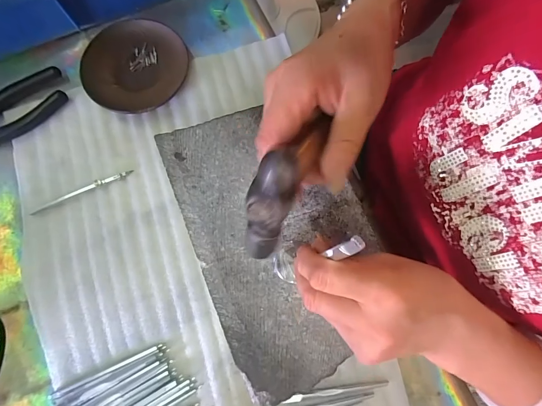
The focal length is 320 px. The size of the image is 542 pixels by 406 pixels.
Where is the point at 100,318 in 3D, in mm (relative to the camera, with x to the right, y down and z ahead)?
(-165, 112, 310)

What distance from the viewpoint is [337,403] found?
302mm

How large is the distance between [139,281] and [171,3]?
323 mm

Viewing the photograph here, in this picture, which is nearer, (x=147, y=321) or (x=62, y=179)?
(x=147, y=321)

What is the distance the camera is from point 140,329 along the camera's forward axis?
0.310m

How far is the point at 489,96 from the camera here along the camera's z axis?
19.8 cm

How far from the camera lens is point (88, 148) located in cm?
35.2

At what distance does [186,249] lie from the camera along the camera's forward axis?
326 mm

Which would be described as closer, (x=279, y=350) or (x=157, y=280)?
(x=279, y=350)

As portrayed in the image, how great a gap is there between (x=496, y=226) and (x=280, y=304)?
168 mm

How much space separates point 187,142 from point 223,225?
0.084 m

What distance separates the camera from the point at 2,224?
0.331 m

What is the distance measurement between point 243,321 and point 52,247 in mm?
213

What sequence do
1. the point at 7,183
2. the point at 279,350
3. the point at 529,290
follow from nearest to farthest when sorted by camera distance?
the point at 529,290 → the point at 279,350 → the point at 7,183

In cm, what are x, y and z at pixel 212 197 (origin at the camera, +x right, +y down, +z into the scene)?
(-5.2, -0.5, 28.3)

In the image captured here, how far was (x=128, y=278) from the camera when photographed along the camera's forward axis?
319mm

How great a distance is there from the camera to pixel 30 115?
0.345 meters

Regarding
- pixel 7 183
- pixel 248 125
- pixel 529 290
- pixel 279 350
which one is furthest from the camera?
pixel 7 183

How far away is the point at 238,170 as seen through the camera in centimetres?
28.9

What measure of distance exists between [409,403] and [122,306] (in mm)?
293

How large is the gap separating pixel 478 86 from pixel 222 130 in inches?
7.89

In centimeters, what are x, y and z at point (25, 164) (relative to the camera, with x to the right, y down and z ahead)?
(-26.5, -4.2, 34.4)

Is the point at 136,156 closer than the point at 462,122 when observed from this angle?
No
